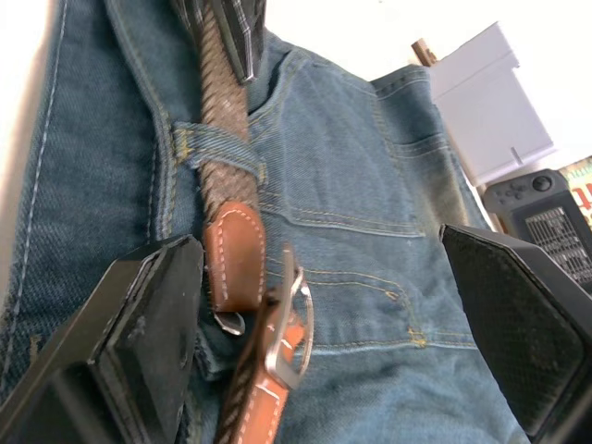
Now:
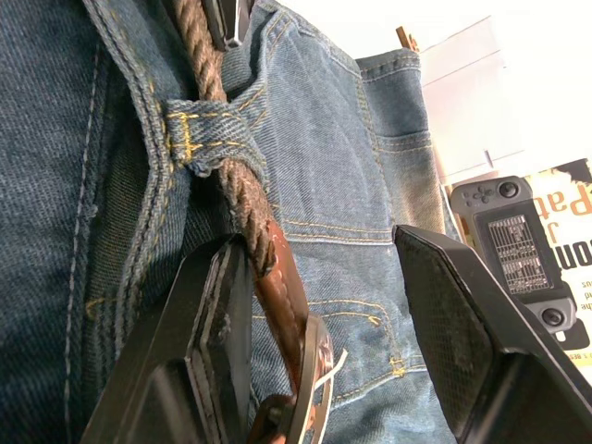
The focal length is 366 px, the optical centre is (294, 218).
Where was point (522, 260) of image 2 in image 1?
[566, 253]
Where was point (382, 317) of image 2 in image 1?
[399, 294]
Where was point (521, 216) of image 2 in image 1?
[559, 209]
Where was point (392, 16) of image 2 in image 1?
[404, 37]
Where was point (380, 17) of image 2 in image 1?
[393, 39]
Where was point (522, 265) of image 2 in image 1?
[566, 257]
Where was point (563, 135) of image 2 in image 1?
out of view
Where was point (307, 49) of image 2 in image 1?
[320, 77]
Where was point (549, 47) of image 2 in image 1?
[569, 42]
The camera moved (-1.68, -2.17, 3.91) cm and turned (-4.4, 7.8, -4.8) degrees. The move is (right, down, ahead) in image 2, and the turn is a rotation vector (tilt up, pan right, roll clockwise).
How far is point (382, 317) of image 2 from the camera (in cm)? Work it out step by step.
In image 1: (399, 294)
Lens distortion: small
With the camera's turn undone = (399, 294) rotated by (4.4, -7.8, 4.8) degrees = (341, 269)
Parallax in y = 269 − 317 = -48 px
Pixels from centre = 269 − 218 = 51 px
Depth = (focal length × move down − pixels from centre × move ahead) ÷ parallax = (366 × (-2.17) − 51 × 3.91) ÷ (-48) = (-794.22 − 199.41) ÷ (-48) = -993.63 ÷ (-48) = 20.7 cm
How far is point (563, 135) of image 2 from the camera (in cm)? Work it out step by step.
In image 1: out of view, so can't triangulate
Estimated depth ≈ 50.7 cm
